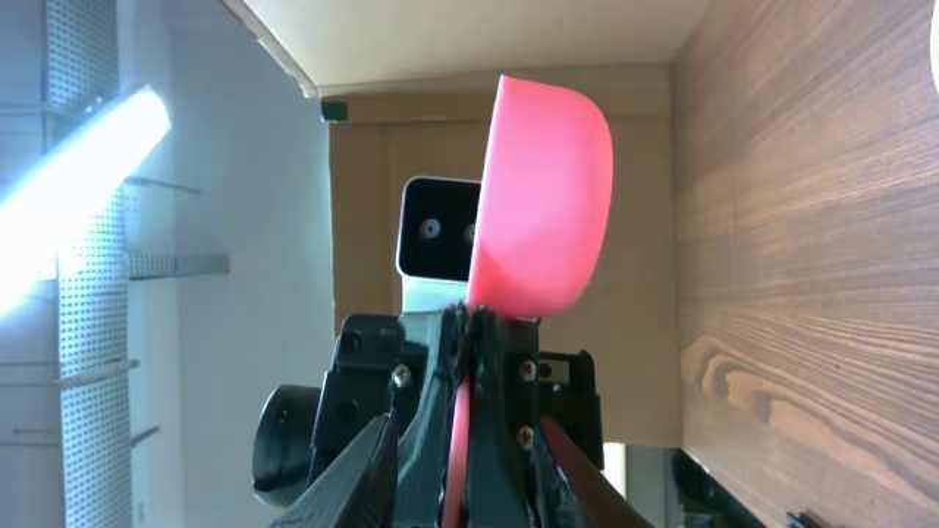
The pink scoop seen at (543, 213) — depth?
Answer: 11.8 cm
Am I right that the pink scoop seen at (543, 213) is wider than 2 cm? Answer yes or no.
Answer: yes
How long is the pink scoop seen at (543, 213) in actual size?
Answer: 6.3 cm
